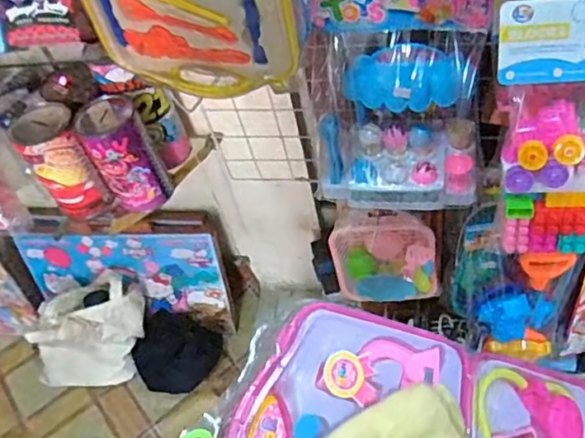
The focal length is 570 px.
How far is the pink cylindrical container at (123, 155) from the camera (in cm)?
105.0
